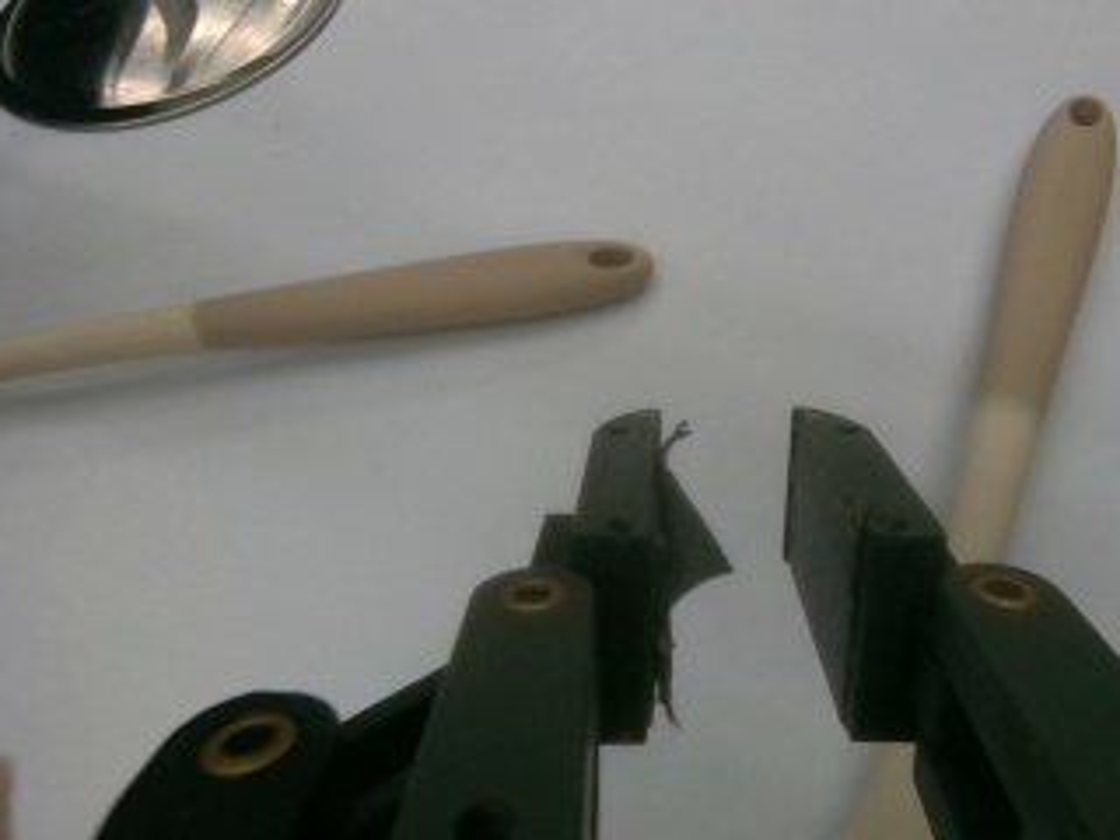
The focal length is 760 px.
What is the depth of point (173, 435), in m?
0.208
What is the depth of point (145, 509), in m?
0.198
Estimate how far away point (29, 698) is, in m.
0.176
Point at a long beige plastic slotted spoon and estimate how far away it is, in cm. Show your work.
Location: (526, 281)
Edge pixels: (278, 287), (286, 343)
Span in the image = √((286 − 278)² + (343 − 287)²) = 57 px
Physical span ≈ 1.6 cm
Depth = focal length × physical span ÷ span in the image = 760 × 1.6 ÷ 57 = 21.3 cm
